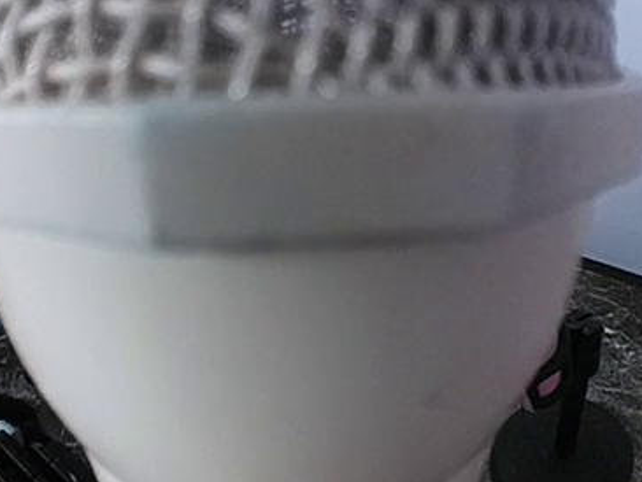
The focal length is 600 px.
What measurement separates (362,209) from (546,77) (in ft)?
0.061

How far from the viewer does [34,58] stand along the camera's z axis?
38 mm

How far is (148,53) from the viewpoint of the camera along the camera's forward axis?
3.7cm

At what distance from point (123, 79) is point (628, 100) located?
0.040 meters

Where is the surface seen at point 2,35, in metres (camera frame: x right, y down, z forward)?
(-0.023, -0.015, 0.038)

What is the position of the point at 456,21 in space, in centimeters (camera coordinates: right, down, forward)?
(0.9, -1.5, 3.8)

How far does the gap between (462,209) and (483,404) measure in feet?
0.062

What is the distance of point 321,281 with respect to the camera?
1.55 inches

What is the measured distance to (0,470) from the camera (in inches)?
4.13

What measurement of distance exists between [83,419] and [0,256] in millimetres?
16

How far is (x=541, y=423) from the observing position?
1.419 ft

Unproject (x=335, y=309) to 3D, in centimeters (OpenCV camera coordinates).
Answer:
(0.1, 0.5, 4.0)

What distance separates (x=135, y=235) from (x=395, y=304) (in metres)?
0.018

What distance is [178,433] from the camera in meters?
0.044

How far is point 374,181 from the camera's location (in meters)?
0.038

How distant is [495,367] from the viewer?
0.048 m

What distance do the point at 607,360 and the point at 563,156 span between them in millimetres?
506

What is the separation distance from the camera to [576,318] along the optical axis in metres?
0.320
